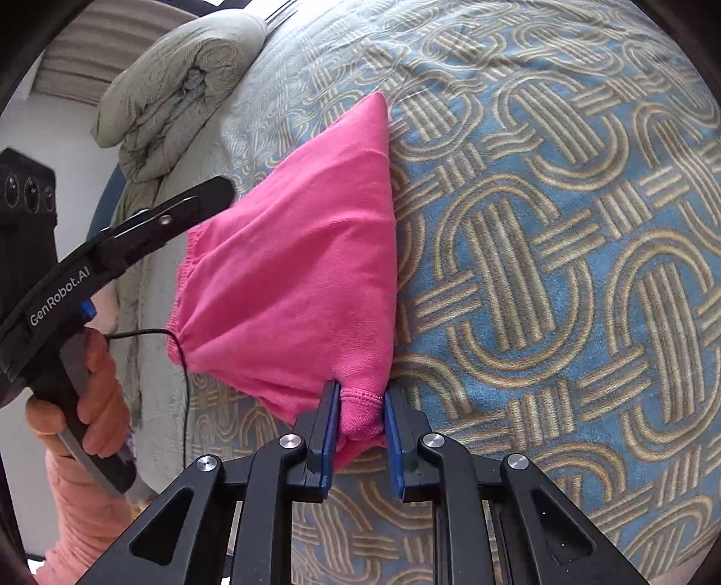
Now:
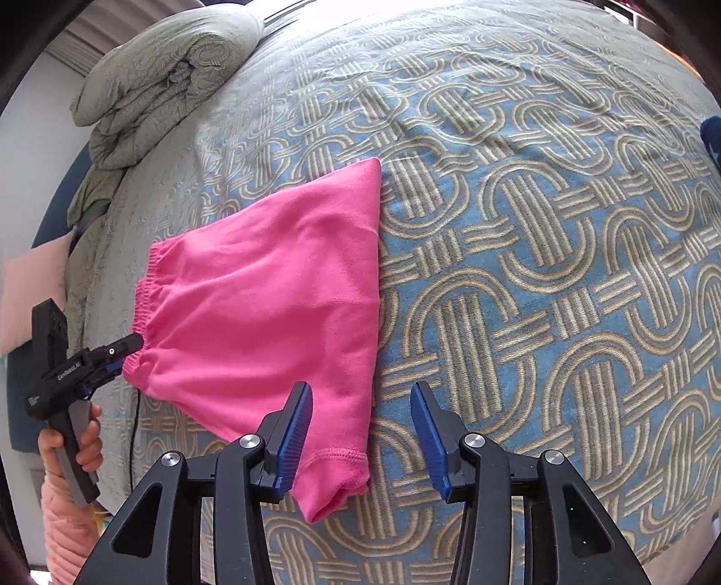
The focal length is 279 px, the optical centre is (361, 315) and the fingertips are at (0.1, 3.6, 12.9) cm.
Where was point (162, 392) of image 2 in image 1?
[200, 364]
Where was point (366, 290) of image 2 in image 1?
[378, 210]
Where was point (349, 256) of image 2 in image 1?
[362, 183]
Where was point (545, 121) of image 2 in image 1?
[547, 38]
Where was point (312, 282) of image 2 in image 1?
[328, 215]
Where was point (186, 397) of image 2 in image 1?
[220, 362]
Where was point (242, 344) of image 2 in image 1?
[265, 295]
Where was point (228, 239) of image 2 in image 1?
[253, 204]
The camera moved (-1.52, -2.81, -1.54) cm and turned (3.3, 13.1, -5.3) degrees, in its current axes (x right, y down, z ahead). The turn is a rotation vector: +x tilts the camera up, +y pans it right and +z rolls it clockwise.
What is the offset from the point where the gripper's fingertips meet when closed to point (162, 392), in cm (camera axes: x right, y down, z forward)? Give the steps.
Same point in image 1: (200, 364)
Lens distortion: too large to triangulate
Depth ≈ 17.8 cm
Right of the camera ≈ -16.2 cm
Down from the camera ≈ 6.3 cm
From the fingertips = (right, down, depth) − fingertips = (-16.2, 6.3, 17.8) − (0.1, 3.6, 12.9) = (-16.3, 2.7, 4.9) cm
Between the fingers? no
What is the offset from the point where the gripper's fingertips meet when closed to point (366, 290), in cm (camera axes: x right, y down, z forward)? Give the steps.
Same point in image 1: (378, 210)
Lens distortion: too large to triangulate
Depth ≈ 13.8 cm
Right of the camera = (x − centre x) × depth / focal length = (366 − 361) × 13.8 / 279 = 0.2 cm
Down from the camera = (y − centre y) × depth / focal length = (290 − 315) × 13.8 / 279 = -1.2 cm
From the fingertips = (right, down, depth) − fingertips = (0.2, -1.2, 13.8) − (0.1, 3.6, 12.9) = (0.1, -4.8, 0.9) cm
Between the fingers? no
